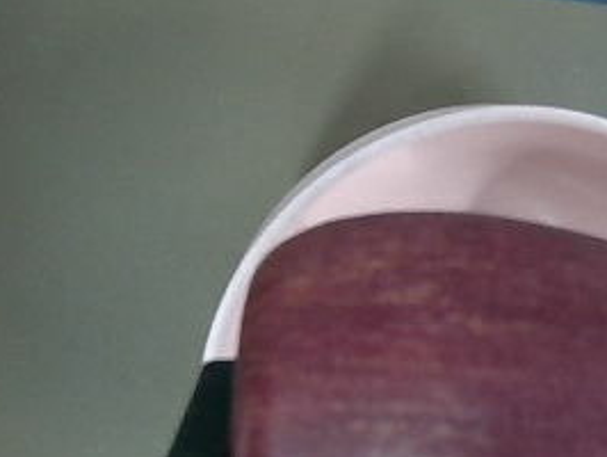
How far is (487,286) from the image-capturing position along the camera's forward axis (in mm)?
137

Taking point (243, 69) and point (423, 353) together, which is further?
point (243, 69)

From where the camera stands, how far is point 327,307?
0.14 metres

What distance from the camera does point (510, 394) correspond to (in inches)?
4.89

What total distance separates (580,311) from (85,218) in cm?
14.5

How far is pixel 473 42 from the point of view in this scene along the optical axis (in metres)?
0.25

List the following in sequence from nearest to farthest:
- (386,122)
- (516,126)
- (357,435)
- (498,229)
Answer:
(357,435) < (498,229) < (516,126) < (386,122)

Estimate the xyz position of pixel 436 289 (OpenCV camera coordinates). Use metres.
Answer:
(0.017, 0.008, 0.138)

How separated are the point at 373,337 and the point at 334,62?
0.12m

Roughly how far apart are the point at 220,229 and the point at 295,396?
0.12 meters

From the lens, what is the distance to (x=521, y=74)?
0.822 ft

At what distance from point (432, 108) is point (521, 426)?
139mm

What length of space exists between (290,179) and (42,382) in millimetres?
76

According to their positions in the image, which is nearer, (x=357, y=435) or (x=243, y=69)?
(x=357, y=435)

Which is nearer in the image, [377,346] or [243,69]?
[377,346]

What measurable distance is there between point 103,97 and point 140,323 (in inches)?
2.17

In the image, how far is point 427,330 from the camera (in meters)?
0.13

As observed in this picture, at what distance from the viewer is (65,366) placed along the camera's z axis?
262 mm

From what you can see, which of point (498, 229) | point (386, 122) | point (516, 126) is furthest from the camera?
point (386, 122)

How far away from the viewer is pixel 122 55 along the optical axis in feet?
0.79

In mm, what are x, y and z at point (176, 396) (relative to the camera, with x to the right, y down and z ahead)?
(-30, 41, 268)

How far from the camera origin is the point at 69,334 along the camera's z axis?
26.0 centimetres

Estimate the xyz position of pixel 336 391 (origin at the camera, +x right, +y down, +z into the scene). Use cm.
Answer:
(0.4, 2.0, 13.1)
